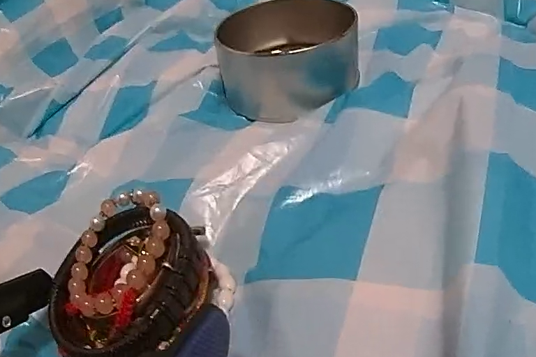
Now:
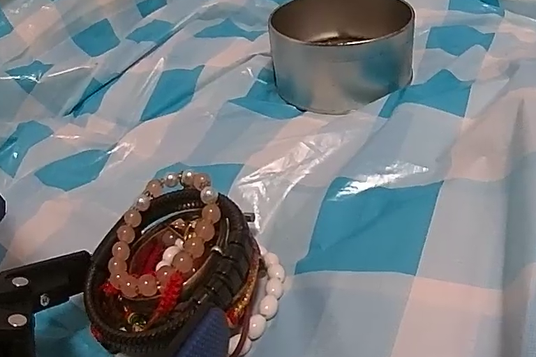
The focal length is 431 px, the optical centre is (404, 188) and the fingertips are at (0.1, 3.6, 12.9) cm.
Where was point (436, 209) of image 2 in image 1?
[377, 213]
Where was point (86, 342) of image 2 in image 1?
out of view
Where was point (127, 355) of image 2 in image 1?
out of view
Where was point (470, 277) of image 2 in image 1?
[409, 280]
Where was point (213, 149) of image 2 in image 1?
[166, 164]
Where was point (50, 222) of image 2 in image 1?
[17, 245]
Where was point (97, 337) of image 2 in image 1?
[63, 356]
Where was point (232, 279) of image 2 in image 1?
[182, 293]
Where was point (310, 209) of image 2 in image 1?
[258, 219]
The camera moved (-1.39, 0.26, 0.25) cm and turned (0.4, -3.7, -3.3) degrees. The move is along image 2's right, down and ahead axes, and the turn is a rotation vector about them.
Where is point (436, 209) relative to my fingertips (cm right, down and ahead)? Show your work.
Same point in image 1: (377, 213)
Lens distortion: small
Without the rotation = (377, 213) rotated by (-0.4, 3.7, 3.3) degrees = (403, 215)
Disparity in x = 403 − 436 = -33 px
Pixels from centre = 403 − 404 = -1 px
Depth = (focal length × move right − pixels from centre × move ahead) ÷ disparity = (431 × (-1.39) − (-1) × 0.25) ÷ (-33) = (-599.09 − (-0.25)) ÷ (-33) = -598.84 ÷ (-33) = 18.1 cm
Right of the camera = (x − centre x) × depth ÷ focal length = (436 − 404) × 18.1 ÷ 431 = 1.3 cm
Down from the camera = (y − centre y) × depth ÷ focal length = (209 − 188) × 18.1 ÷ 431 = 0.9 cm
Offset = (right, down, depth) − fingertips = (1.3, 0.9, 18.1) − (0.1, 3.6, 12.9) = (1.2, -2.7, 5.2) cm
Between the fingers? no
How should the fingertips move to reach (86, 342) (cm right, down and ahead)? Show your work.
Same point in image 1: out of view, so can't triangulate
Estimated depth ≈ 13.9 cm
Right of the camera ≈ -13.7 cm
Down from the camera ≈ 6.7 cm
Offset = (right, down, depth) − fingertips = (-13.7, 6.7, 13.9) − (0.1, 3.6, 12.9) = (-13.8, 3.1, 1.0) cm
Between the fingers? no
